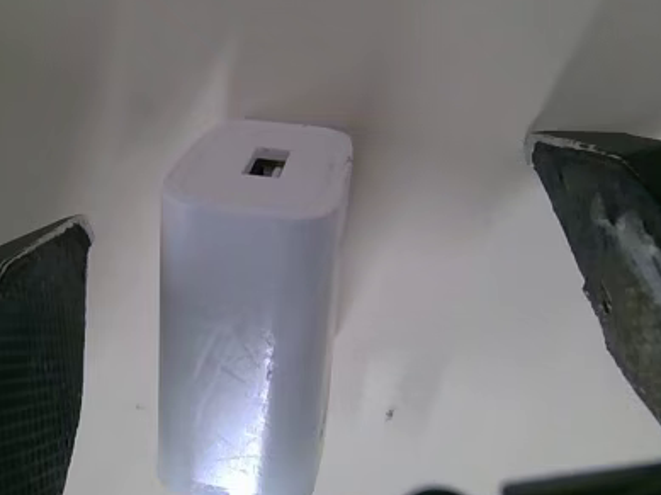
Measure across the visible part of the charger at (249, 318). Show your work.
Actual size: about 2.4 cm
Opposite edges: (160, 309), (332, 327)
Size in the image = sqrt((332 - 160)^2 + (327 - 309)^2) = 173 px
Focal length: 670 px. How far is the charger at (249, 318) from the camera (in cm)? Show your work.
Distance = focal length * actual size / size in the image = 670 * 2.4 / 173 = 9.3 cm
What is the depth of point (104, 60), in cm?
11.4
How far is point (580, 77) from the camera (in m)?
0.099
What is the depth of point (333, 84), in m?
0.107
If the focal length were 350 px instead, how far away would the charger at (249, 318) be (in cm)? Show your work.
Distance = focal length * actual size / size in the image = 350 * 2.4 / 173 = 4.9 cm
